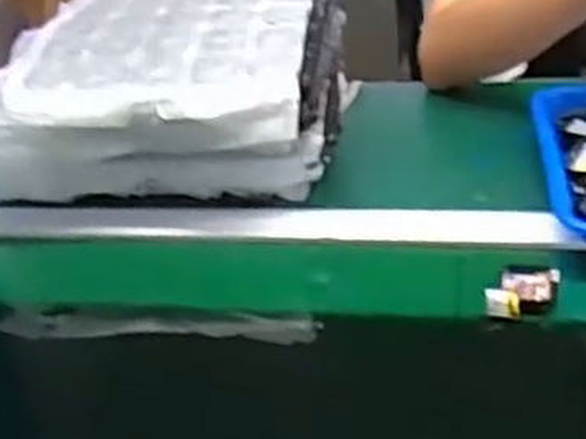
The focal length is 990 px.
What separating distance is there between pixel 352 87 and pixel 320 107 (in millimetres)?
241

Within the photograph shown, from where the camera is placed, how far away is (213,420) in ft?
5.806

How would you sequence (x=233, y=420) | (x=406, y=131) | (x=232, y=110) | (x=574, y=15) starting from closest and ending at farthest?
1. (x=232, y=110)
2. (x=574, y=15)
3. (x=406, y=131)
4. (x=233, y=420)

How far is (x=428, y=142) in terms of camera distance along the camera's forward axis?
93.7 cm

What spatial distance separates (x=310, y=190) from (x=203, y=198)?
0.298 ft

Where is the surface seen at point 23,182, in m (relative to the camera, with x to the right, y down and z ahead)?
(-0.224, -0.030, 0.805)

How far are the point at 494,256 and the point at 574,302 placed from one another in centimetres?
6.2

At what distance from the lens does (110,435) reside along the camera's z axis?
1.783m

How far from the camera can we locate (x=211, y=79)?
77.7 centimetres

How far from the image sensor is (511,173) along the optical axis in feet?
2.906

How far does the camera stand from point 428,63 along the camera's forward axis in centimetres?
98.1

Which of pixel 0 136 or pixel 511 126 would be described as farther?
pixel 511 126

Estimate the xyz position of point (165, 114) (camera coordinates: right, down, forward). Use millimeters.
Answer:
(-100, -82, 765)

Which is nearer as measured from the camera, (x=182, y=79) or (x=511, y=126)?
(x=182, y=79)

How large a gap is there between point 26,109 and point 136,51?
10.6cm

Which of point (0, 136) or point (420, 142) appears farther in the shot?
point (420, 142)

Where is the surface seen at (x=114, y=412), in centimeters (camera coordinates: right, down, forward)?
(-32.4, 35.0, 178.2)

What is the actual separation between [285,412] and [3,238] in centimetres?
99.3

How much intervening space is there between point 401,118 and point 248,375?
0.905m

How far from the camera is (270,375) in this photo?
176.3 cm

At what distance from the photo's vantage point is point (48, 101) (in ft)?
2.549

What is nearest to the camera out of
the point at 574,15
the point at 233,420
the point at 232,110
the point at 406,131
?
the point at 232,110

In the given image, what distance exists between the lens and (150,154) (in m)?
0.780
